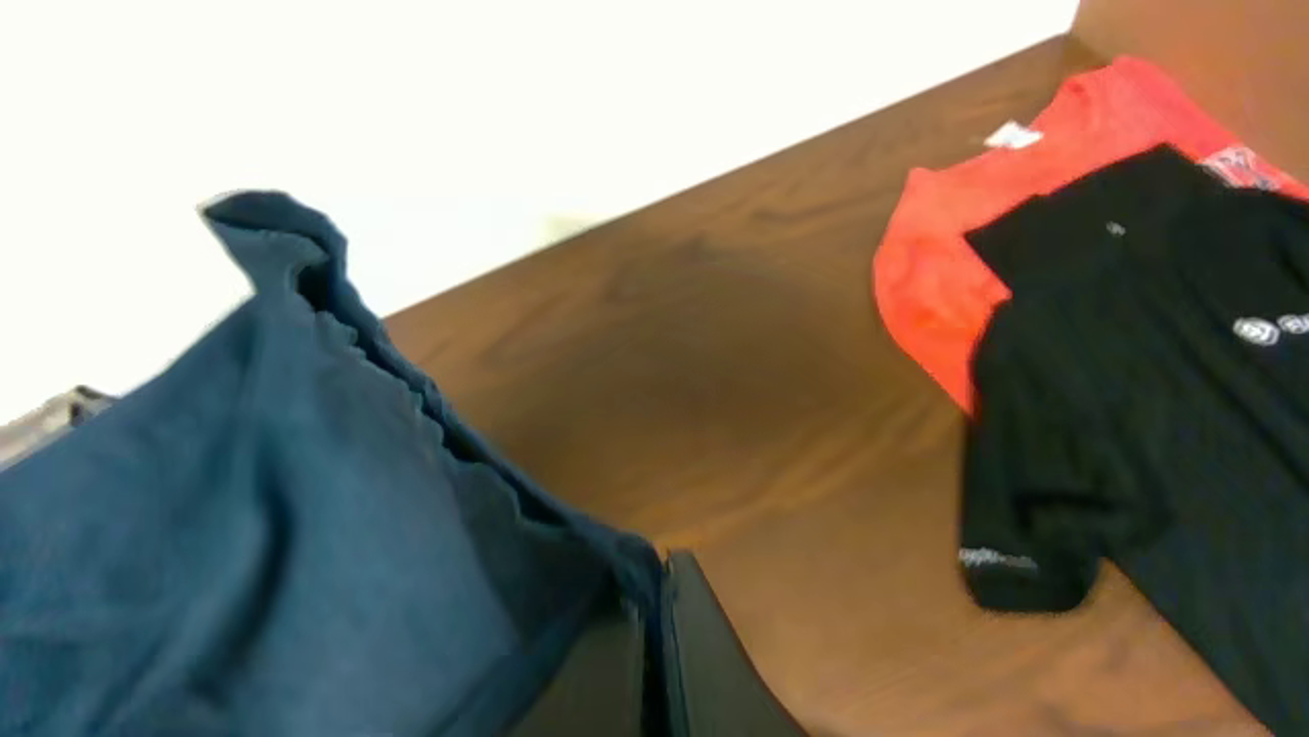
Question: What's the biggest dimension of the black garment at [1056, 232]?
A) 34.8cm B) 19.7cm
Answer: B)

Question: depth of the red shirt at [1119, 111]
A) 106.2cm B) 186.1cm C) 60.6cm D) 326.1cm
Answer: C)

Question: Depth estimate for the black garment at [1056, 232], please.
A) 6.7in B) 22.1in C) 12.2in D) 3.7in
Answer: B)

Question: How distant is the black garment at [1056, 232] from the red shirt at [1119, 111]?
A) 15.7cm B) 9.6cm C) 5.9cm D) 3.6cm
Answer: A)

